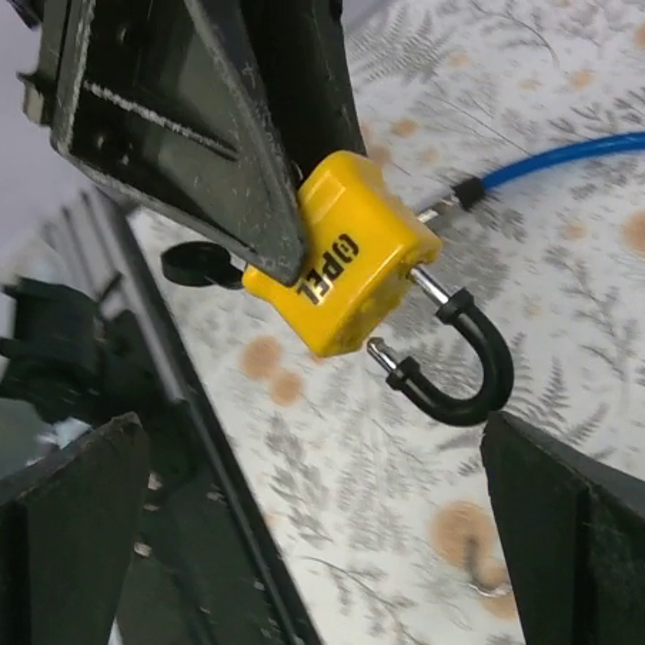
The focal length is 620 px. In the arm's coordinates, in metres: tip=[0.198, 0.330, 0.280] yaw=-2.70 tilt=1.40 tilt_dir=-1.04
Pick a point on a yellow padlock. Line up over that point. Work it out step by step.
Yellow padlock: at (368, 239)
Spot straight below the gripper: (529, 580)
Error right in the image ≈ 0.020 m (as if seen from straight overhead; perspective puts the point's pixel left of the landing spot)
Error up in the image ≈ 0.042 m
Image right, in the arm's axes = (cos(yaw), sin(yaw)) = (cos(-2.70), sin(-2.70)) = (-0.904, -0.427)
Image up, in the arm's axes = (-sin(yaw), cos(yaw)) = (0.427, -0.904)
Move = error right × image right + error up × image up = 0.020 × (-0.904, -0.427) + 0.042 × (0.427, -0.904) = (0.000, -0.047) m
New position = tip + move = (0.198, 0.330) + (0.000, -0.047) = (0.198, 0.283) m
Distance to move = √(0.000² + (-0.047)²) = 0.047 m
Lined up already (within 0.02 m)? 0.047 ≥ 0.02, so no
